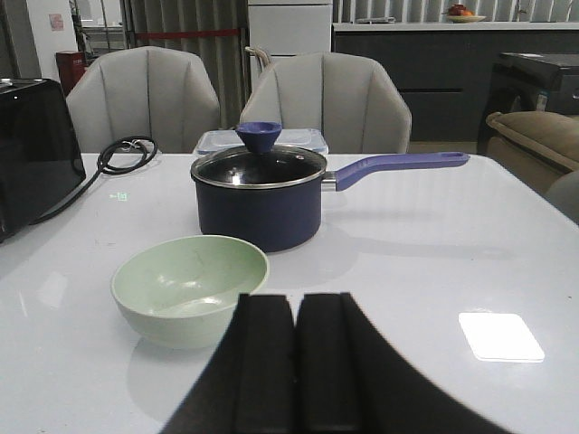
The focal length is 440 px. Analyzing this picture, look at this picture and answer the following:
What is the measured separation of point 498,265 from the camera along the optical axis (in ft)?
1.69

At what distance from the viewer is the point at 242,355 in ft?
0.29

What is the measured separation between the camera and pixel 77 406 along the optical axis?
33.2 centimetres

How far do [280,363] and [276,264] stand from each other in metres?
0.43

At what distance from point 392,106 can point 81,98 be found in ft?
3.19

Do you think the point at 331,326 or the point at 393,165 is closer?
the point at 331,326

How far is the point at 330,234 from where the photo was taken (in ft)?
1.92

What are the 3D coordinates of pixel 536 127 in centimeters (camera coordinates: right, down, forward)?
(82.2, -25.9, 148.1)

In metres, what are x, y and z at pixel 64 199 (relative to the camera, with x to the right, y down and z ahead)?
(-0.343, -0.011, 0.694)

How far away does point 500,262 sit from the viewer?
520 millimetres

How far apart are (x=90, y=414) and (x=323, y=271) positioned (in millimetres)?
266

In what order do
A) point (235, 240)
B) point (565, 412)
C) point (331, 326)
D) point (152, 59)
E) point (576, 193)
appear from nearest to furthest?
point (331, 326) < point (565, 412) < point (235, 240) < point (576, 193) < point (152, 59)

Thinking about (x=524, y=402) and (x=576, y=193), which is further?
(x=576, y=193)

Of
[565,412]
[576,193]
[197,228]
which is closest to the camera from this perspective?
[565,412]

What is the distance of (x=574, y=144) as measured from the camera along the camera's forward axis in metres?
1.28

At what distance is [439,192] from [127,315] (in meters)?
0.53

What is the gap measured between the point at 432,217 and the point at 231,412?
0.60 metres

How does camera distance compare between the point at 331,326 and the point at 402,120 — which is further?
the point at 402,120

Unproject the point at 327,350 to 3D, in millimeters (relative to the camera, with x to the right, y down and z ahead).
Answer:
(9, 30, 94)

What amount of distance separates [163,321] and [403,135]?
1018 millimetres

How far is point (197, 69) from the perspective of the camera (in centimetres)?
150.9

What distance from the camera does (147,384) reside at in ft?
1.16

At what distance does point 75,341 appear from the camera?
400 millimetres
